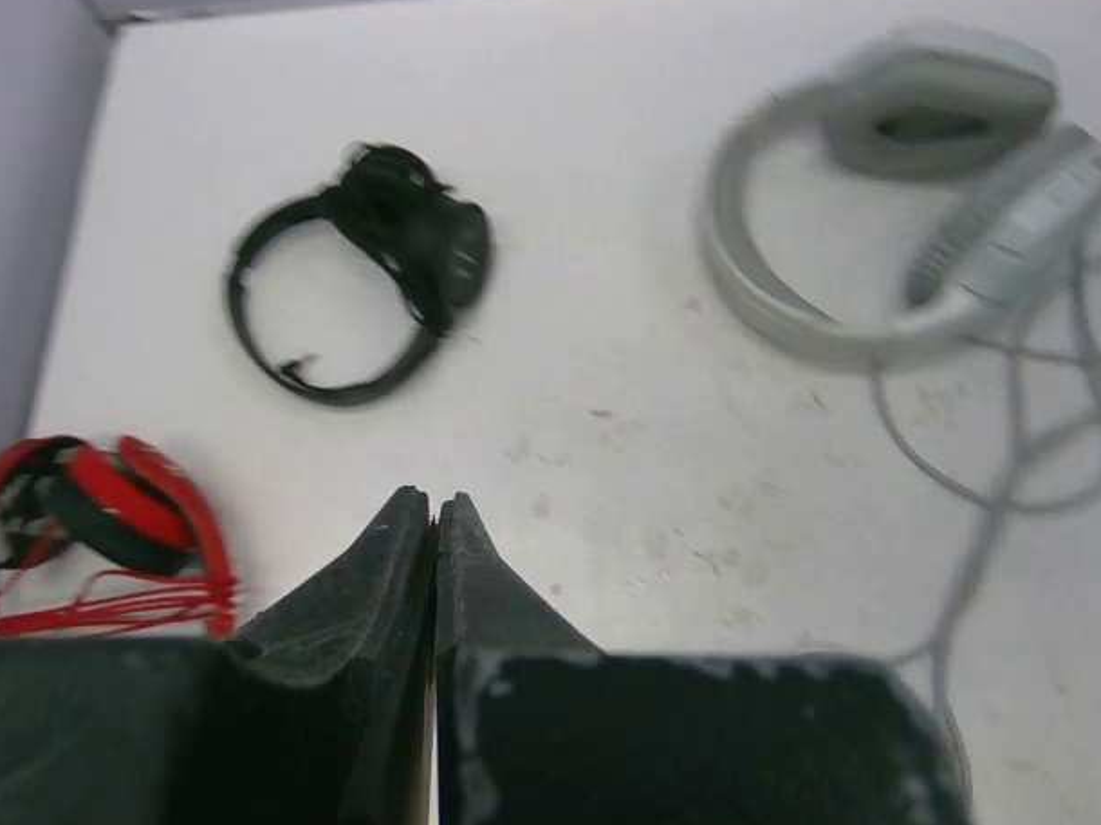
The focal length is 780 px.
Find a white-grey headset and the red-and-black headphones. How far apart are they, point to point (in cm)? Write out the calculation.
White-grey headset: pixel (932, 111), depth ≈ 45.4 cm
Red-and-black headphones: pixel (60, 495), depth ≈ 43.0 cm
Offset across the image ≈ 54.6 cm
Depth offset = 45.4 - 43.0 = 2.4 cm
Distance = √(offset across the image² + depth offset²) = √(54.6² + 2.4²) = 54.7 cm
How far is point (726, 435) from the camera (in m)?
0.465
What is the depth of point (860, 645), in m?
0.416
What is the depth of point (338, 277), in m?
0.543
